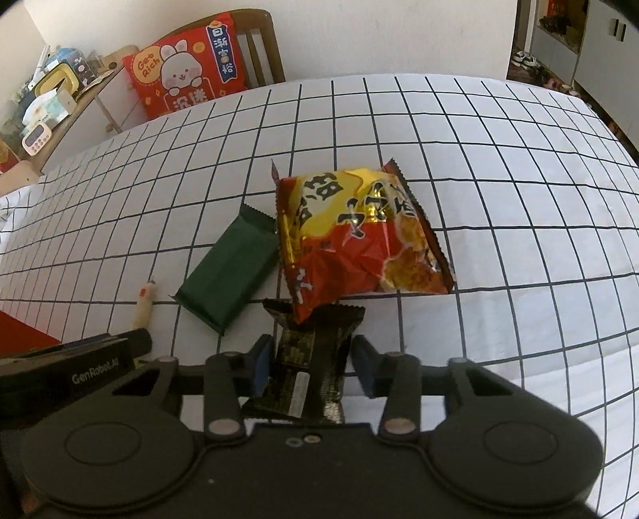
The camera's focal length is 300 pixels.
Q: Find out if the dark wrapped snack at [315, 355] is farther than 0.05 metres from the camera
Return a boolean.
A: true
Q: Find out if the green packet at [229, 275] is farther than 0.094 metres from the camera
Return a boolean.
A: true
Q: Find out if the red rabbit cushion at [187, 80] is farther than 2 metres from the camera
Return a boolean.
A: false
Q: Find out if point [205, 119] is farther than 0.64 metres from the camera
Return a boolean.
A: false
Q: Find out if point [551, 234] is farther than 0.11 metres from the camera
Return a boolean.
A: true
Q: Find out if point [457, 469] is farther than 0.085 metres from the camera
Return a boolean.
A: false
